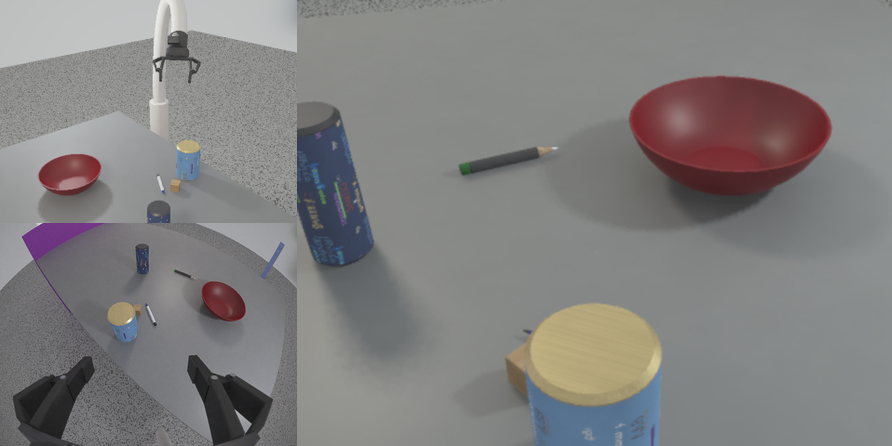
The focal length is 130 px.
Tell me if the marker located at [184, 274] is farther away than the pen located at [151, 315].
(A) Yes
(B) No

(A)

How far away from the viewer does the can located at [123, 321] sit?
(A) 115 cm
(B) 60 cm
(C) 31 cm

(C)

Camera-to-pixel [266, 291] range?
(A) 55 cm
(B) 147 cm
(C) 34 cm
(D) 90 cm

(A)

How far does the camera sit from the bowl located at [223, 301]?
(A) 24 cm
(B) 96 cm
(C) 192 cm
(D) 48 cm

(D)

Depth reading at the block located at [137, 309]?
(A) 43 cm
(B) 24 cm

(A)

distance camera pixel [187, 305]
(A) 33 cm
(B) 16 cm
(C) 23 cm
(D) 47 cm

(D)

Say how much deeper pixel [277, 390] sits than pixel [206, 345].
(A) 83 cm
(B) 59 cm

(B)

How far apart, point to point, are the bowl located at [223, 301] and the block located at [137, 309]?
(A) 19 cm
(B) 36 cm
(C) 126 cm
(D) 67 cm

(B)

